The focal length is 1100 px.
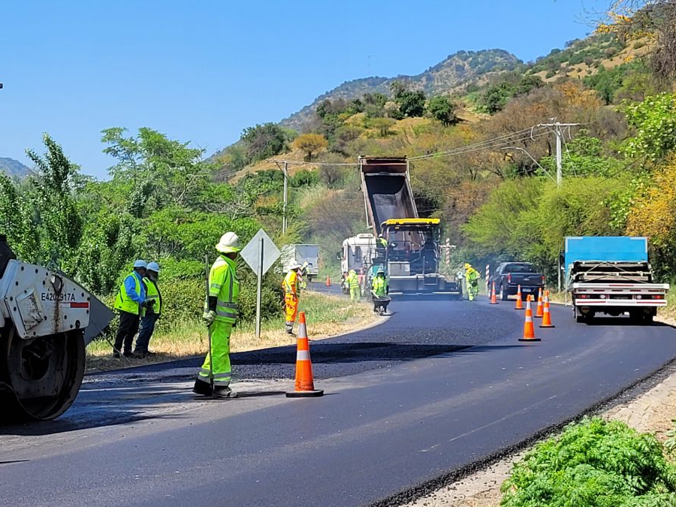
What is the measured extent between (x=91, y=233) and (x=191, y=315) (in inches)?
235

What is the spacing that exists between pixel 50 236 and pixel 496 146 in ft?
169

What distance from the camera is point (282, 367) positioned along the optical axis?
53.8ft

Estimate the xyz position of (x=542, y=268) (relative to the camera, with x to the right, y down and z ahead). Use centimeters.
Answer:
(938, 69, 5050)

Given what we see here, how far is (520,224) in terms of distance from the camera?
51884mm

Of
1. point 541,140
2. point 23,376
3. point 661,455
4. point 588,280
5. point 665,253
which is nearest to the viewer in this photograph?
point 661,455

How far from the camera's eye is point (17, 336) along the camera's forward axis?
1013cm

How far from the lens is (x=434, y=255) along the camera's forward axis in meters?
45.2

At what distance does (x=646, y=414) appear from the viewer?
439 inches

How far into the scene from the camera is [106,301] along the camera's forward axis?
24.3 m

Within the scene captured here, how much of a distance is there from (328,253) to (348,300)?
34957 millimetres

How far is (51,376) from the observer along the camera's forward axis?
35.7 ft

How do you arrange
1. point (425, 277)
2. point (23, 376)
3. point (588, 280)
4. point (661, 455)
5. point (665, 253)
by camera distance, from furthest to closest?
point (425, 277) → point (665, 253) → point (588, 280) → point (23, 376) → point (661, 455)

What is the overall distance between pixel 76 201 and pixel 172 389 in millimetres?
12169

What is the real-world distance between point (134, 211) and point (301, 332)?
22.1m

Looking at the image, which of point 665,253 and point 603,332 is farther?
point 665,253

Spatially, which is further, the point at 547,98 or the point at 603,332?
the point at 547,98

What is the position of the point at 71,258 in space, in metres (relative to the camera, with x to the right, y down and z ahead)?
(-5.54, 0.09, 23.01)

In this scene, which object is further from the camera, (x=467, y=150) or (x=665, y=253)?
(x=467, y=150)

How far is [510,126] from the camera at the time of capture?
7357 centimetres

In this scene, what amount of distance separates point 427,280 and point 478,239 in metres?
13.0

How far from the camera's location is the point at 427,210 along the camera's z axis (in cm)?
6632

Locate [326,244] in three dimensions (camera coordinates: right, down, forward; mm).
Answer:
(-835, -647, 79263)
